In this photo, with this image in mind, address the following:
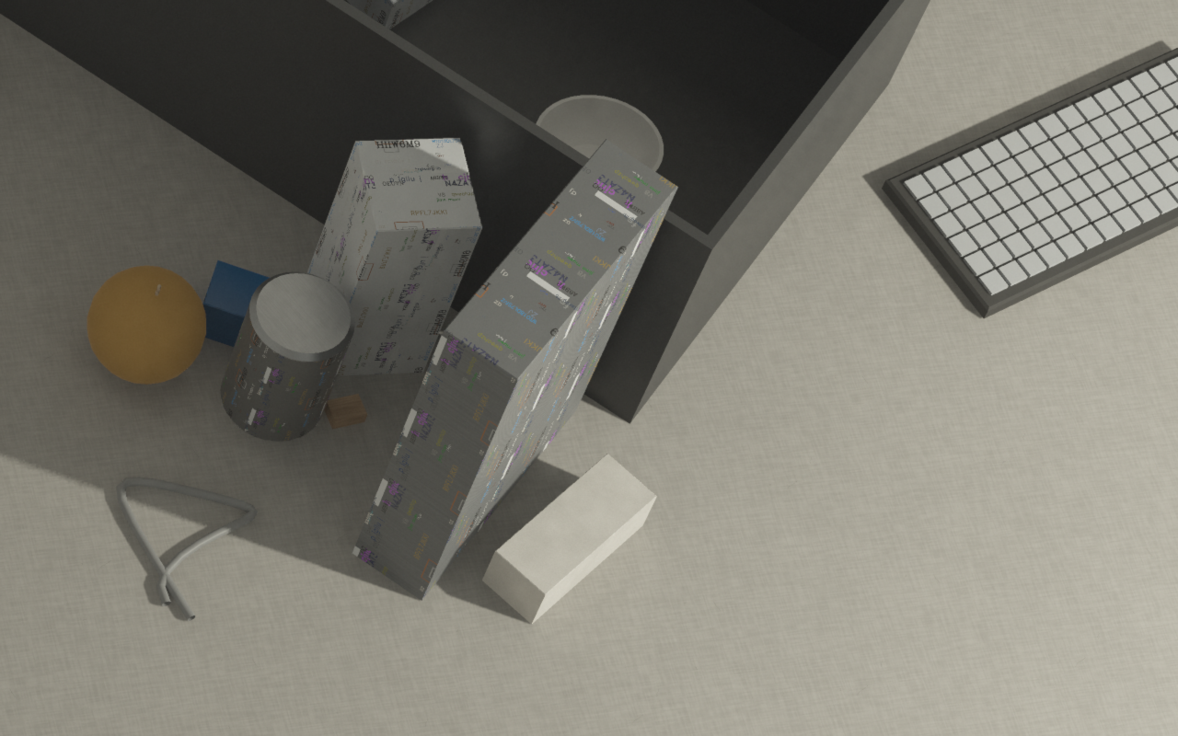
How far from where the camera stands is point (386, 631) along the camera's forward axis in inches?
144.88

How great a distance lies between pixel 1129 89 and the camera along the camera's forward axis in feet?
13.451

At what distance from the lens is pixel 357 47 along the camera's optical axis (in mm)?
3705

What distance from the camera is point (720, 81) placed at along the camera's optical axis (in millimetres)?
4021

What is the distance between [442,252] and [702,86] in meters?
0.405

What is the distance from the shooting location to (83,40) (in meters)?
3.861

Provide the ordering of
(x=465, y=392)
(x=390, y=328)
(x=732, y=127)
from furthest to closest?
(x=732, y=127)
(x=390, y=328)
(x=465, y=392)

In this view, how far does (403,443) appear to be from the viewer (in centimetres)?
359.1

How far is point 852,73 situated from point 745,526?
0.330 m

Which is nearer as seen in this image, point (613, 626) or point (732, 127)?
point (613, 626)

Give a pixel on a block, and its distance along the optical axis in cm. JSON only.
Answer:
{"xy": [569, 538], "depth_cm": 371.2}

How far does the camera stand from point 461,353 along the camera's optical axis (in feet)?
11.454

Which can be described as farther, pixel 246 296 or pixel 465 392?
pixel 246 296

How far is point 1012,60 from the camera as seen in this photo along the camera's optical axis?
411.0 cm

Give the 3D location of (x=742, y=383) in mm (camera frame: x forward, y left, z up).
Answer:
(3874, -111, -11)

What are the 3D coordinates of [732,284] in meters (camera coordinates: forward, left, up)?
(3.898, -0.104, 0.060)

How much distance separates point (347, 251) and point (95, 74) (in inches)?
11.36

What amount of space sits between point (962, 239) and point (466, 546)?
488 mm
